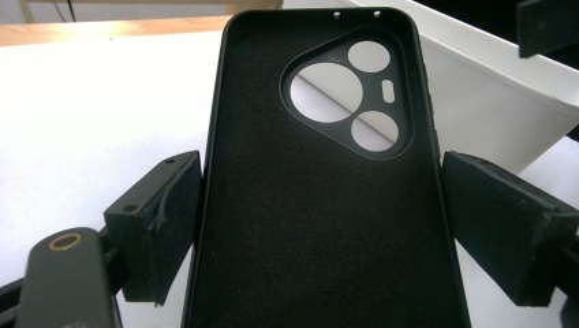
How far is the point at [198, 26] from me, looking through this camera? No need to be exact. 43 centimeters
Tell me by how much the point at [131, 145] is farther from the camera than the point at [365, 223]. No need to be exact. 12 centimeters
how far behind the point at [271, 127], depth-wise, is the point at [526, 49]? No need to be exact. 3 centimeters
